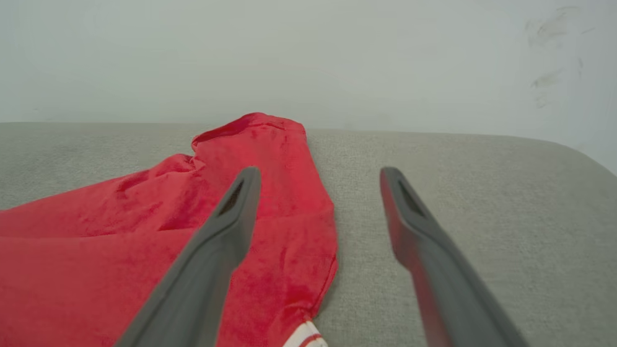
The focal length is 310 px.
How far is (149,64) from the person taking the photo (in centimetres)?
61.5

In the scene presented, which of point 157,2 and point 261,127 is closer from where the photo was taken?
point 261,127

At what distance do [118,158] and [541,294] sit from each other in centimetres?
44.8

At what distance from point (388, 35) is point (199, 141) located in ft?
1.244

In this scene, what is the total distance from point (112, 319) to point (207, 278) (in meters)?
0.177

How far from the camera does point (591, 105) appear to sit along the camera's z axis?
0.528 meters

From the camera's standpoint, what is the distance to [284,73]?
0.582 metres

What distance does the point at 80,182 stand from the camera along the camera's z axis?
0.334 meters

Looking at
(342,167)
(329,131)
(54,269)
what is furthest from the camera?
(329,131)

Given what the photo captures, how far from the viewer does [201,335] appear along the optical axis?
6.5cm

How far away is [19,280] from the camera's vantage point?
21.1 centimetres

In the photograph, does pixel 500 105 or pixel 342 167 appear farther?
pixel 500 105

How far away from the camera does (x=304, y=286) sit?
20.6 centimetres

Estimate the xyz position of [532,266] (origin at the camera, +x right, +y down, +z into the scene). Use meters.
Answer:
(0.175, 0.073, 0.231)

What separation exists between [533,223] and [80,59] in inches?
32.90

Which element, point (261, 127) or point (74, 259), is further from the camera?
point (261, 127)

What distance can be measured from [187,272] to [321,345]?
14.3cm

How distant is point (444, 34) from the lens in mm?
500

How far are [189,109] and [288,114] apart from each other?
221mm

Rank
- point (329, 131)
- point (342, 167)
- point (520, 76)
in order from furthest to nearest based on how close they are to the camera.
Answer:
point (520, 76) → point (329, 131) → point (342, 167)

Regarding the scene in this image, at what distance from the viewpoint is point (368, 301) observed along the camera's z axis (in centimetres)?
21.3

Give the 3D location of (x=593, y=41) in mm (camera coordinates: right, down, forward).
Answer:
(482, -222, 467)

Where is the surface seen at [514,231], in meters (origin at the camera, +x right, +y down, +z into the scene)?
(0.181, 0.051, 0.260)
